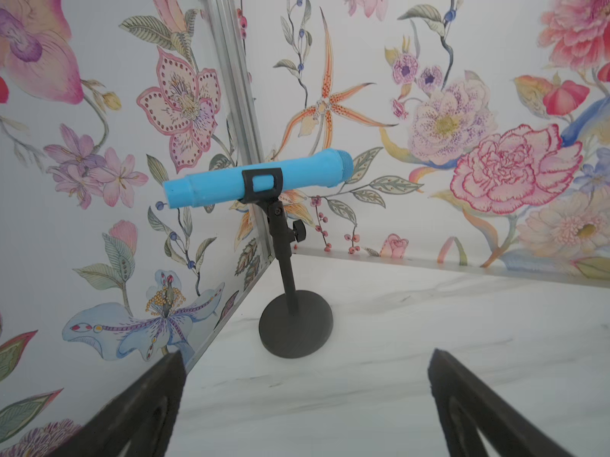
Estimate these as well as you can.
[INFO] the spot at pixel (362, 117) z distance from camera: 17.1in
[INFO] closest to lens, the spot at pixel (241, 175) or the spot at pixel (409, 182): The spot at pixel (241, 175)
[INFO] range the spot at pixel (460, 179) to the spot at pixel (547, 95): 5.6in
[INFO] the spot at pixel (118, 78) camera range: 11.9in
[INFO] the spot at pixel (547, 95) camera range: 13.3in
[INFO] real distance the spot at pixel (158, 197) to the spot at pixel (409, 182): 15.9in
